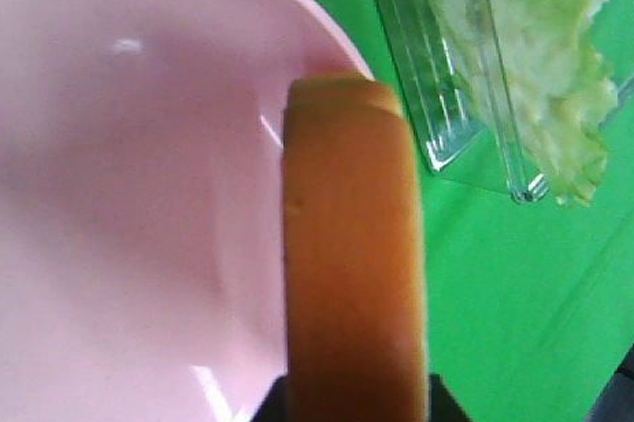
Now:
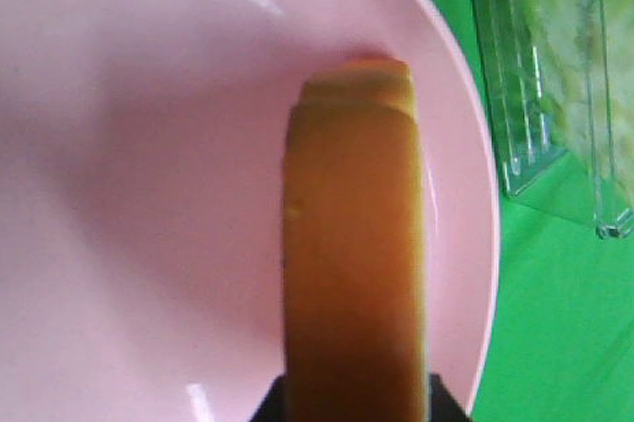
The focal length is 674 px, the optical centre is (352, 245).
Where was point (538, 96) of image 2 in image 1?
[450, 74]
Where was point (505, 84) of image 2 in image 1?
[416, 65]
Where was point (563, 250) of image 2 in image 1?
[497, 220]
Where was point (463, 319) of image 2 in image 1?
hidden
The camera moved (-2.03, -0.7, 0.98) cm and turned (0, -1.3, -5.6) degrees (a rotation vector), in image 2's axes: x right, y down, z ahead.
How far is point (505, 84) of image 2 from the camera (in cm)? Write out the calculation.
Match in image 1: (416, 65)
Lens distortion: small
Corrected for the turn = (416, 65) rotated by (0, 1.3, 5.6) degrees = (449, 72)
Parallax in x = 449 - 505 = -56 px
Pixels from centre = 449 - 352 = 97 px
Depth = (focal length * move right - pixels from centre * move ahead) / parallax = (674 * (-2.03) - 97 * 0.98) / (-56) = (-1368.22 - 95.06) / (-56) = -1463.28 / (-56) = 26.1 cm
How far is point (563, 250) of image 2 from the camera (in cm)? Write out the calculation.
Match in image 1: (497, 220)
Lens distortion: small
Corrected for the turn = (497, 220) rotated by (0, 1.3, 5.6) degrees = (515, 235)
Parallax in x = 515 - 563 = -48 px
Pixels from centre = 515 - 352 = 163 px
Depth = (focal length * move right - pixels from centre * move ahead) / parallax = (674 * (-2.03) - 163 * 0.98) / (-48) = (-1368.22 - 159.74) / (-48) = -1527.96 / (-48) = 31.8 cm
